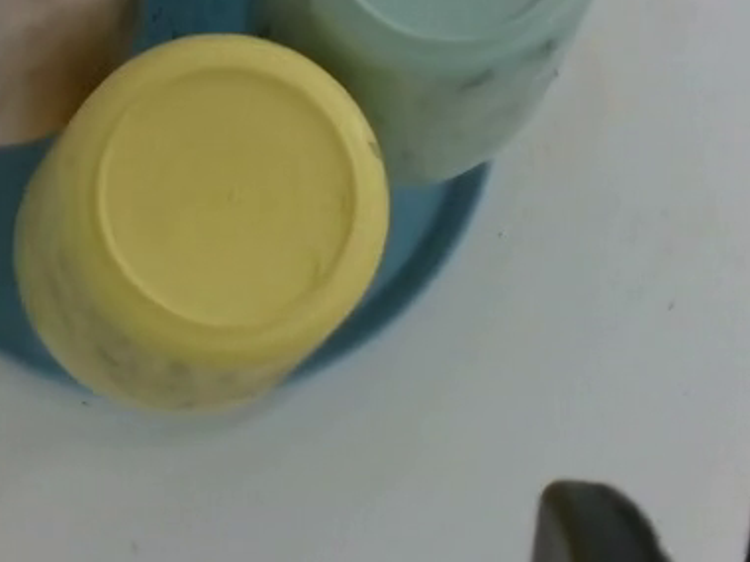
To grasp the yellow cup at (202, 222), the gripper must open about 7.8 centimetres.
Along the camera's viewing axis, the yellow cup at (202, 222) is 21.2 centimetres out.
